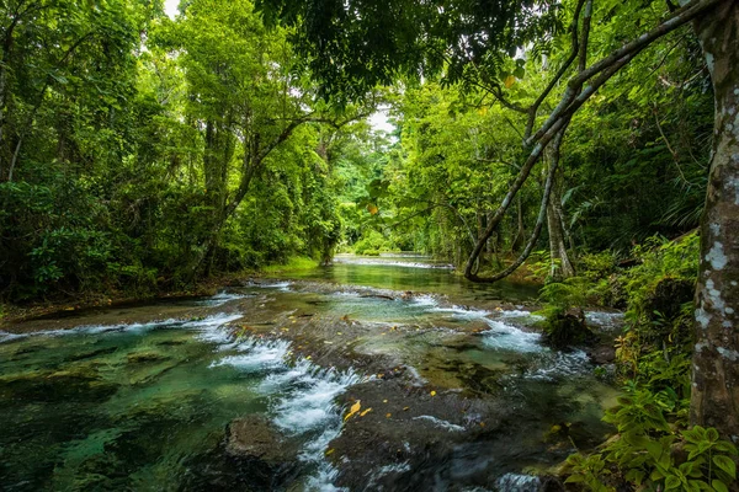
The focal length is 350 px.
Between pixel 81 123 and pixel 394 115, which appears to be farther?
pixel 394 115

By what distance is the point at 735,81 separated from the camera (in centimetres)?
187

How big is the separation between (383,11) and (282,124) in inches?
383

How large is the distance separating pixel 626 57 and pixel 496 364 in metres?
4.39

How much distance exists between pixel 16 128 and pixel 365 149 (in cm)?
2012

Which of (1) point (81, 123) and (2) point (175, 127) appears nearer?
(1) point (81, 123)

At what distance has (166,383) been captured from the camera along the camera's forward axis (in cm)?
508

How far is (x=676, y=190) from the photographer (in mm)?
9352

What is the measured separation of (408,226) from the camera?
2.58 meters

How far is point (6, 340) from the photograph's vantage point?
674cm

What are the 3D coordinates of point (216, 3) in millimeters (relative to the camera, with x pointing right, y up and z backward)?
(-4837, 7673, -10898)

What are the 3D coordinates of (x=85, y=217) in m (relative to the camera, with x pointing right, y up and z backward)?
(-7.15, 0.73, -8.70)

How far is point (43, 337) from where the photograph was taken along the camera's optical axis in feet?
22.7

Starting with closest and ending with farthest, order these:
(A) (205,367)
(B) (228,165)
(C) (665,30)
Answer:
(C) (665,30) < (A) (205,367) < (B) (228,165)

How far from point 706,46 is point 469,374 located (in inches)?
161

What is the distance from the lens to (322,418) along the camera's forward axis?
4078mm

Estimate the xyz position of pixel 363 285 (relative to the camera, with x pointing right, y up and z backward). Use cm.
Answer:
(-22, -157, -1355)

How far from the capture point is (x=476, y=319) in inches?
318

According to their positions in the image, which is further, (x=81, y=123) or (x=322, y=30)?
(x=81, y=123)

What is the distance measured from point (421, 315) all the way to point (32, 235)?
9.45 metres

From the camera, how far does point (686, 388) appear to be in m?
2.86

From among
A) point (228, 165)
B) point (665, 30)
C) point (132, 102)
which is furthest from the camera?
point (228, 165)

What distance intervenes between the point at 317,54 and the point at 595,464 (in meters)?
4.35
